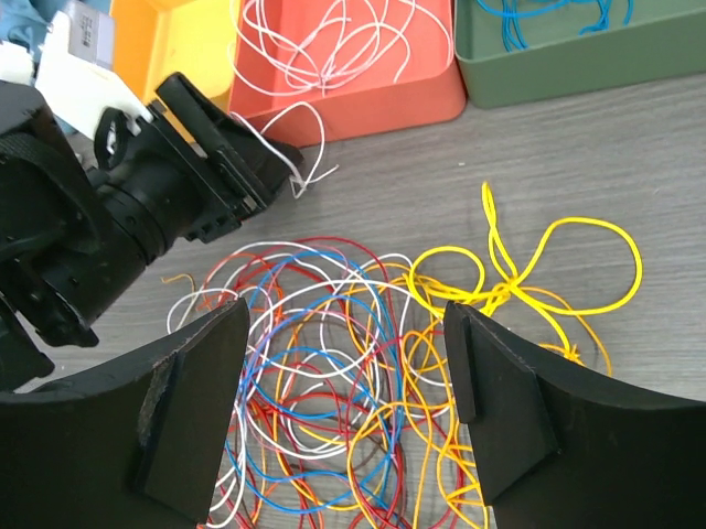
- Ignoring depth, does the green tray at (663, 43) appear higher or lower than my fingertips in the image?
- higher
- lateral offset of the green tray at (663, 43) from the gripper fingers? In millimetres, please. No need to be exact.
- right: 181 millimeters
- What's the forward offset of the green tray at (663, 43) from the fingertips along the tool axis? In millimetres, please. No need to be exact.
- 175 millimeters
